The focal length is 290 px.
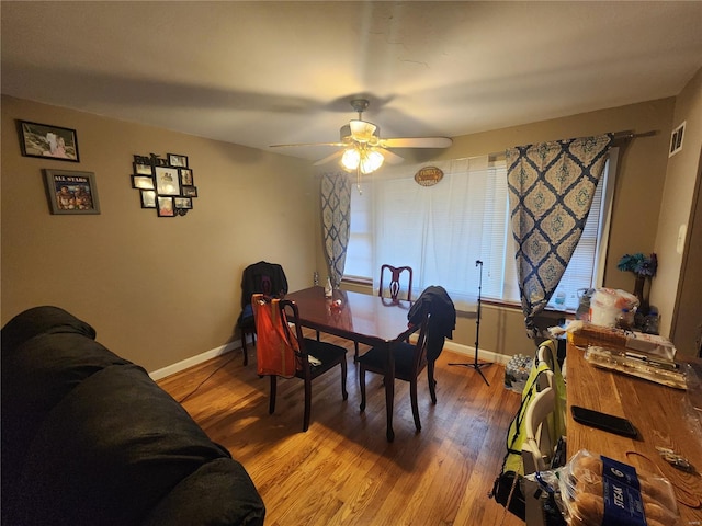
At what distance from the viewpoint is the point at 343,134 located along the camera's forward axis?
80.0 inches

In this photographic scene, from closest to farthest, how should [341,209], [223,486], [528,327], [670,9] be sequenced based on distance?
[223,486]
[670,9]
[528,327]
[341,209]

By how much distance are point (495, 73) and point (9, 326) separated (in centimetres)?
277

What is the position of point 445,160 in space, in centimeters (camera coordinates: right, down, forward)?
(96, -104, 294)

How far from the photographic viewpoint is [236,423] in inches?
83.0

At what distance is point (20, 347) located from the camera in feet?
3.68

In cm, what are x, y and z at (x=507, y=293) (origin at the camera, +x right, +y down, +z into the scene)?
(152, 29, 282)

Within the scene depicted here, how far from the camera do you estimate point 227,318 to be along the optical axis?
126 inches

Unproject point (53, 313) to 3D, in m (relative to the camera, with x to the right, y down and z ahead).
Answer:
(-1.40, 0.24, 1.37)

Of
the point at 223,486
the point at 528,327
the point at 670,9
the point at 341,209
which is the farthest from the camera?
the point at 341,209

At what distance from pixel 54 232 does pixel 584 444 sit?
3.11 m

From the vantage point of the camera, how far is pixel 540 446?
3.08 feet

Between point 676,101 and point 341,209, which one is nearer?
point 676,101

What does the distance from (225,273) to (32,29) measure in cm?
220

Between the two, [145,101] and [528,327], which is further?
[528,327]

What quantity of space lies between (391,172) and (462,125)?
36.1 inches

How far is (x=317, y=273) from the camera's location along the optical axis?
4207 mm

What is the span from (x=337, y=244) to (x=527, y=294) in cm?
224

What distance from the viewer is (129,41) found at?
4.38ft

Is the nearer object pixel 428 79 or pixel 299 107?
pixel 428 79

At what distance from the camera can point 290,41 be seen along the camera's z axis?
4.42ft

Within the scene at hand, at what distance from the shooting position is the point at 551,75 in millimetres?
1667

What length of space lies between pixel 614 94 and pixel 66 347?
326cm
